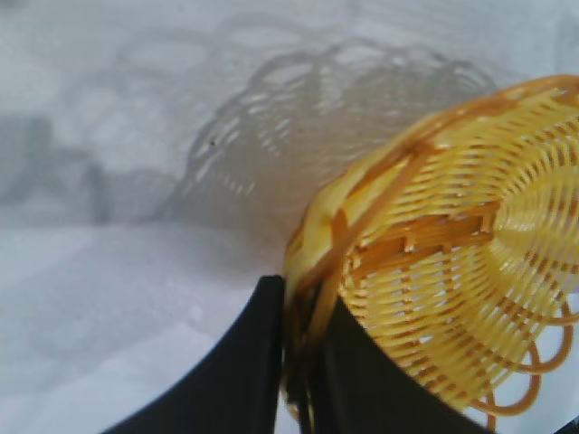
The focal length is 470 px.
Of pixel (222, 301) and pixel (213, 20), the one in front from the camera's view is pixel (213, 20).
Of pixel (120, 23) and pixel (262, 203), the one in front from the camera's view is pixel (120, 23).
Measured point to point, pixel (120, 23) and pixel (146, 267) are 7.7 cm apart.
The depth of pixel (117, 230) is 14.9 cm.
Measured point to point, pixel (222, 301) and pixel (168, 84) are 8.4 cm apart.
